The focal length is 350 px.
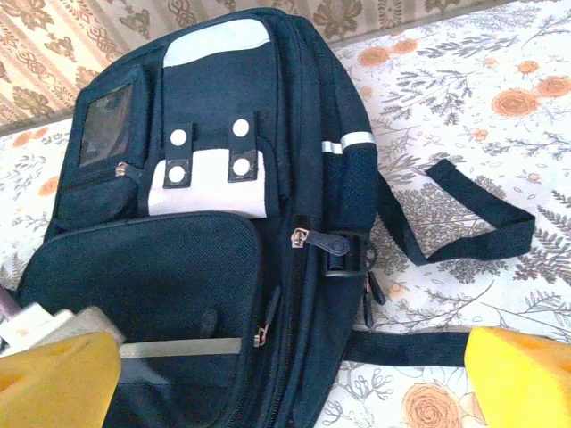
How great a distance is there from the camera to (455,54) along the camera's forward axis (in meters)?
0.412

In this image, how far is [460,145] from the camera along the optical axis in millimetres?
344

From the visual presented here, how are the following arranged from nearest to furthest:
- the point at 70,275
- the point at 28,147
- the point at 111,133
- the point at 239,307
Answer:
the point at 239,307
the point at 70,275
the point at 111,133
the point at 28,147

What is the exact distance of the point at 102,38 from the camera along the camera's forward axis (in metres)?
0.527

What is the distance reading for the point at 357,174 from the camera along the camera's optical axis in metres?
0.269

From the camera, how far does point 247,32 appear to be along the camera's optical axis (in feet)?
1.006

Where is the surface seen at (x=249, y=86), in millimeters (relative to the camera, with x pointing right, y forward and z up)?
(-33, 293, 107)

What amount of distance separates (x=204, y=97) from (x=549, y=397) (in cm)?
30.3

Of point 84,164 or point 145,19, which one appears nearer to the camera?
point 84,164

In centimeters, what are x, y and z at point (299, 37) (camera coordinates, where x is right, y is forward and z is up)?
(1.0, 30.0, 15.3)

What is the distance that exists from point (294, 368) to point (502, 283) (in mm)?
174

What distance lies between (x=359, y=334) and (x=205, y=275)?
13.0 cm

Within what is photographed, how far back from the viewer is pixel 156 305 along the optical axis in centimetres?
25.3

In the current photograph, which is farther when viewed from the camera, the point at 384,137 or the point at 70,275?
the point at 384,137

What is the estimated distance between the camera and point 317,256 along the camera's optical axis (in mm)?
246

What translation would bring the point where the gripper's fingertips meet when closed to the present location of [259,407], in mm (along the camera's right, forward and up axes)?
(-19, 116, -81)

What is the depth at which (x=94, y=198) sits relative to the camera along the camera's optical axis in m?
0.323

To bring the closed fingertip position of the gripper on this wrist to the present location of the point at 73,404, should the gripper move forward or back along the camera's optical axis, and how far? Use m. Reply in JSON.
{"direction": "back", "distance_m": 0.017}

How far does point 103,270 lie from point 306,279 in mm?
167

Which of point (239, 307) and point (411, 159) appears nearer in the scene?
point (239, 307)

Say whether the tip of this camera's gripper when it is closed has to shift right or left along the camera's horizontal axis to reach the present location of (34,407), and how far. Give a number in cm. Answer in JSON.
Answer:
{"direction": "left", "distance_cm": 4.9}

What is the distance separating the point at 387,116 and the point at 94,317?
34.3 centimetres

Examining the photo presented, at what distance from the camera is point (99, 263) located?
0.283 m

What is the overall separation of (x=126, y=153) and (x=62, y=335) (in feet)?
0.678

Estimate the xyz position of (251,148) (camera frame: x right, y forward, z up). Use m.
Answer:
(-0.030, 0.281, 0.053)

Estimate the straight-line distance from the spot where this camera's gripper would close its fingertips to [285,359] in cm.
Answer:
13.5

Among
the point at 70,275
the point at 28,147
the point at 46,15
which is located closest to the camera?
the point at 70,275
